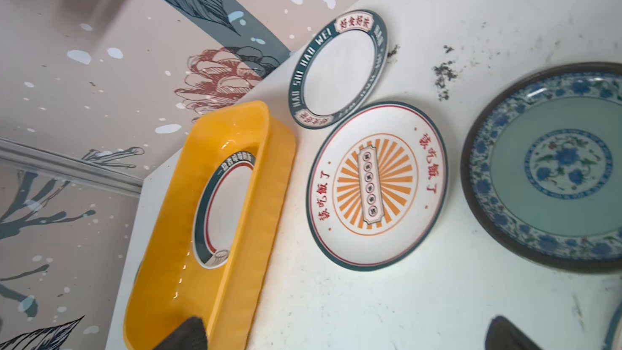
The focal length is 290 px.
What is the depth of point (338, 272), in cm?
32.0
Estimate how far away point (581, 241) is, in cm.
20.1
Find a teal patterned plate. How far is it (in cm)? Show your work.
Position in the image: (592, 164)
Opposite edges: (596, 63), (596, 271)
Apparent size = 271 - 63 = 208 px
Actual size ~ 14.5 cm
Depth = focal length * actual size / apparent size = 290 * 14.5 / 208 = 20.2 cm
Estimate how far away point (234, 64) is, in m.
0.55
